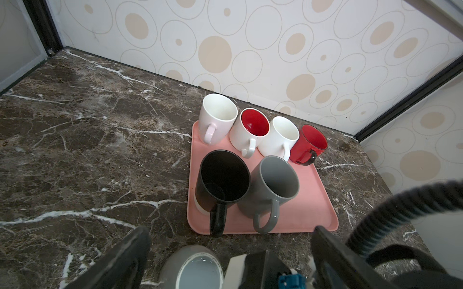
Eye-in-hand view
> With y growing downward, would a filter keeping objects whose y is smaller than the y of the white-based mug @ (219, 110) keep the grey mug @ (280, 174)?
no
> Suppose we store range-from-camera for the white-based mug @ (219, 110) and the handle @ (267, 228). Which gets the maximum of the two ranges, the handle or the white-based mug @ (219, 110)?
the white-based mug
